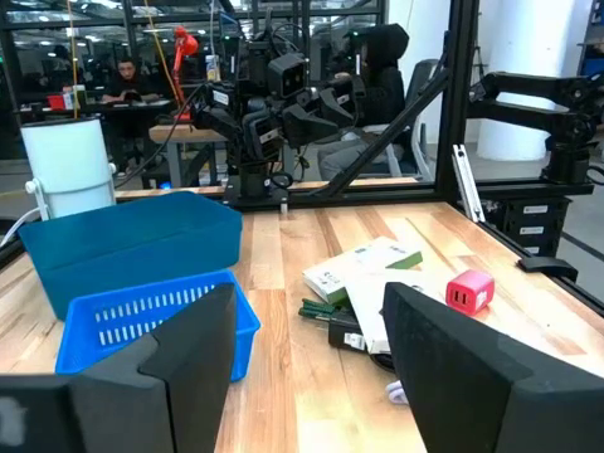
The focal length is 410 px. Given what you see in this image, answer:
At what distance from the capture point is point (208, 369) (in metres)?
0.074

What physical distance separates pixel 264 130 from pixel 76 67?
156.56 inches

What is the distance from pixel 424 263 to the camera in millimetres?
556

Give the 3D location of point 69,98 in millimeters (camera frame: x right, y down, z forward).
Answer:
(-2085, -1146, 3522)

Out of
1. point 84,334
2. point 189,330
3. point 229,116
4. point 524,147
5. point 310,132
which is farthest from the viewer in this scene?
point 524,147

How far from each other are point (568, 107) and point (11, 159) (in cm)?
513.9

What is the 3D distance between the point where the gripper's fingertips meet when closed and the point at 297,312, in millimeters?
345

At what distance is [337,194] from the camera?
0.791m

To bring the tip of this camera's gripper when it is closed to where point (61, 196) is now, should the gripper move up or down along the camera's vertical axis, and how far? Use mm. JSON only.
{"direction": "up", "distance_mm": 62}

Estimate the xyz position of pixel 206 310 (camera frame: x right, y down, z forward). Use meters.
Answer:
(-0.020, 0.018, 0.085)

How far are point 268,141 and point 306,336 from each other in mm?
290

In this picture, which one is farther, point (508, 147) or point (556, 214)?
point (508, 147)

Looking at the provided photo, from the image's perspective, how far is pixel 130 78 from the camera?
3666 millimetres

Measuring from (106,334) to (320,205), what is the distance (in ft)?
1.592

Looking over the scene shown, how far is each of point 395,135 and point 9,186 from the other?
4.469 meters

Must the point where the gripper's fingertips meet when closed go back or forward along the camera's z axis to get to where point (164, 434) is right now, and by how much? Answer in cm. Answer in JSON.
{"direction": "back", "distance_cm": 5.6}

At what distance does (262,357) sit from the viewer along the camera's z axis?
0.376 metres

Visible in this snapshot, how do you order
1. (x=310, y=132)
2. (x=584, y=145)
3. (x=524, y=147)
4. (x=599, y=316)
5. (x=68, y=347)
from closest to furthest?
(x=68, y=347) → (x=599, y=316) → (x=310, y=132) → (x=584, y=145) → (x=524, y=147)

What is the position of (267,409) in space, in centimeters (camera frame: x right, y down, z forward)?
(-2.8, 14.5, 31.9)

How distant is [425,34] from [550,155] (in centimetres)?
288.9

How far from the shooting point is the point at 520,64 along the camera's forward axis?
381.0 cm

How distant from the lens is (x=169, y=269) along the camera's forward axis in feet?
1.608

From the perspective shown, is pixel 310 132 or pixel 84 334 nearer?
pixel 84 334

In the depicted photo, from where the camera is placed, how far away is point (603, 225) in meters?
2.934

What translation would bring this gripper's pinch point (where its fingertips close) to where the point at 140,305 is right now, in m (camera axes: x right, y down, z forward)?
(-0.162, 0.057, 0.279)

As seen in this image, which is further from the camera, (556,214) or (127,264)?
(556,214)

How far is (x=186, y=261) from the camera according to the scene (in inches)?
19.79
